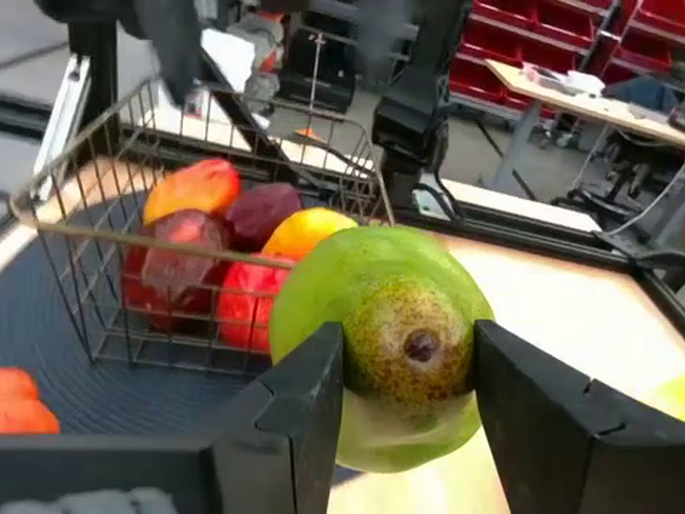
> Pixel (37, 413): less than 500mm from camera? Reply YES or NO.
YES
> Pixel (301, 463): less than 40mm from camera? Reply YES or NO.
NO
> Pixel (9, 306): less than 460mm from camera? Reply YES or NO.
YES
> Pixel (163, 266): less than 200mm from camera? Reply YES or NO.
NO
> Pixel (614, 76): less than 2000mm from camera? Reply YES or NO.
NO
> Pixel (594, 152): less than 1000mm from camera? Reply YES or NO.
NO
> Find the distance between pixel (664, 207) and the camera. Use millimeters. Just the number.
2824
